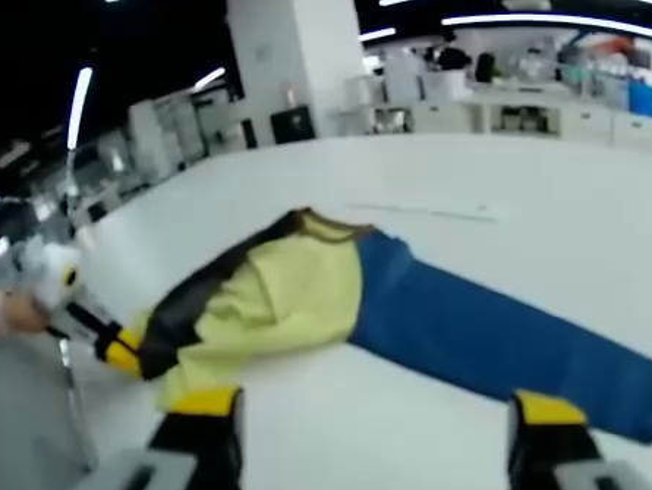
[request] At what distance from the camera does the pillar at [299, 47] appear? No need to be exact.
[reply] 8 feet
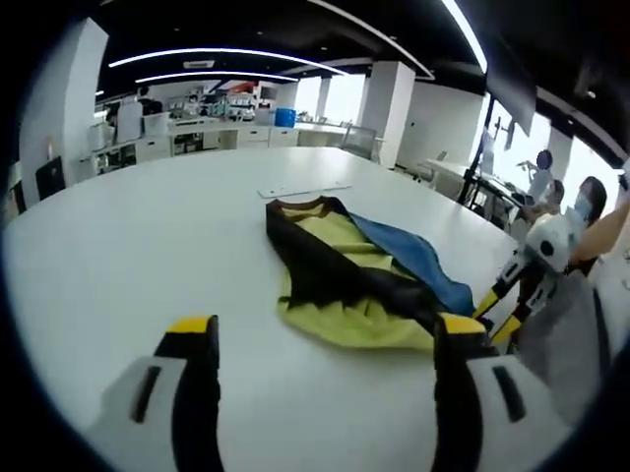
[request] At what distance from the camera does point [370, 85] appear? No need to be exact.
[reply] 13 feet
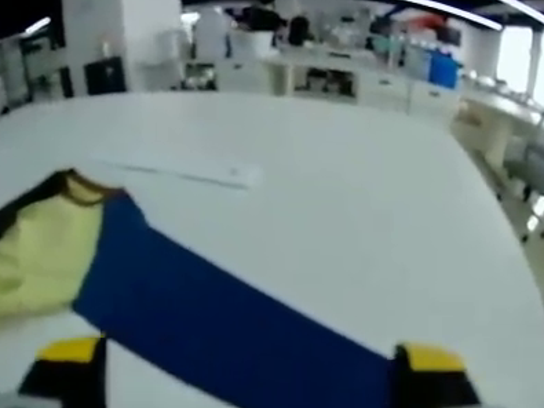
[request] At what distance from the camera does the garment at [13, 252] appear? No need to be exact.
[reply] 1 foot
